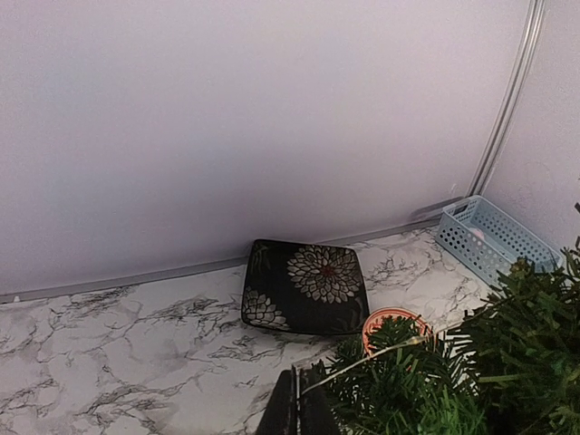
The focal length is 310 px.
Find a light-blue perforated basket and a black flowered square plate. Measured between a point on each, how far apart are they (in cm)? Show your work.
Light-blue perforated basket: pixel (464, 231), depth ≈ 60.0 cm
Black flowered square plate: pixel (303, 289), depth ≈ 49.4 cm
Difference across the image ≈ 36.8 cm
Depth difference = 60.0 - 49.4 = 10.6 cm
Straight-line distance = √(difference across the image² + depth difference²) = √(36.8² + 10.6²) = 38.3 cm
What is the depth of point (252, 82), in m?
0.388
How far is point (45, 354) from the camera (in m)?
0.312
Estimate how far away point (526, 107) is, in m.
0.592
